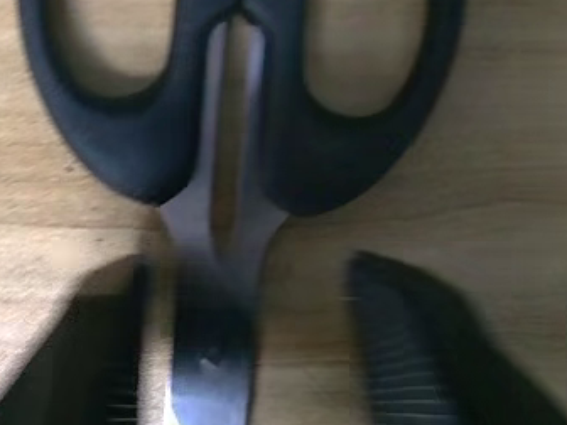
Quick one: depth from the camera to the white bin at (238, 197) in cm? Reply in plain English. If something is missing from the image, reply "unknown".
unknown
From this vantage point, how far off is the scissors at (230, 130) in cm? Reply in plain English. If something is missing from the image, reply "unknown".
10.4 cm.
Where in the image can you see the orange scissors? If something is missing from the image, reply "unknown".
unknown
